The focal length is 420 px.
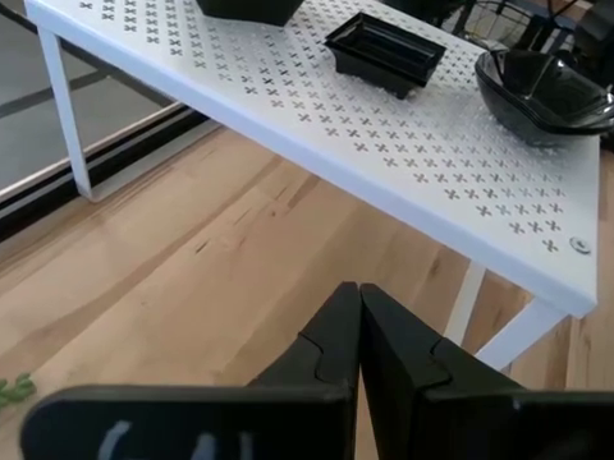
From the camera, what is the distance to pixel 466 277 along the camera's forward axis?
0.364 metres

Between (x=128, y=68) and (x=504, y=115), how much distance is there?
200 mm

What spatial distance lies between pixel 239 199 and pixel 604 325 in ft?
1.149

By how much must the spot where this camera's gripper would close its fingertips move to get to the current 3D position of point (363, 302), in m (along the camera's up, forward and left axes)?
(0.004, -0.017, 0.003)

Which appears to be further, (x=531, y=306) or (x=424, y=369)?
(x=531, y=306)

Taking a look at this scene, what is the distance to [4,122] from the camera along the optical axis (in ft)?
5.103

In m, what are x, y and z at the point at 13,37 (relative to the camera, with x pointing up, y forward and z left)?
(0.877, 1.944, 1.335)

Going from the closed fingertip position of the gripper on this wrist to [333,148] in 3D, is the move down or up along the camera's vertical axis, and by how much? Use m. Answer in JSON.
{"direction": "up", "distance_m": 0.057}

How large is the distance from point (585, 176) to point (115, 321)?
0.298 meters

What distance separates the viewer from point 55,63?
0.825 ft

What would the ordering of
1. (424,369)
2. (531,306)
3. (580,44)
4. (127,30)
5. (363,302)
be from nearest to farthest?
(424,369), (363,302), (531,306), (127,30), (580,44)

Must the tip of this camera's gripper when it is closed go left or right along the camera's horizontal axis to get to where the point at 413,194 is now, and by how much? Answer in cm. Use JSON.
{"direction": "right", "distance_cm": 3.2}

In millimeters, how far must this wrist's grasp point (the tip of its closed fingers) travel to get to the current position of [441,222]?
82

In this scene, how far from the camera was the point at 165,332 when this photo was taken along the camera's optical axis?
27.6 centimetres

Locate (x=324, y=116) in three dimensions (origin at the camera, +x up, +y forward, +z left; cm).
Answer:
(5.7, 20.8, -0.9)

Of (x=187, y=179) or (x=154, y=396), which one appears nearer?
(x=154, y=396)

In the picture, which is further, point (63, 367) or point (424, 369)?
point (63, 367)

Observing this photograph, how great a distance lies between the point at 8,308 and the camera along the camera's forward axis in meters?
0.266

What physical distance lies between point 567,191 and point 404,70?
108 mm

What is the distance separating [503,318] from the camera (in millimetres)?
343

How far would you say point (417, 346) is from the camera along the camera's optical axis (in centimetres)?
6.9

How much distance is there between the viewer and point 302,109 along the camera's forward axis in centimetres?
20.8

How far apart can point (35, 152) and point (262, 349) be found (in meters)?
1.551

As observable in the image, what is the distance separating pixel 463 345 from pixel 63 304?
286 millimetres

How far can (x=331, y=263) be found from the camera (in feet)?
1.130

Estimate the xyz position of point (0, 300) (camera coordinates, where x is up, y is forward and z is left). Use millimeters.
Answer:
(-45, 269, 193)

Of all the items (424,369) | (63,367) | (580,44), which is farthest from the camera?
(580,44)
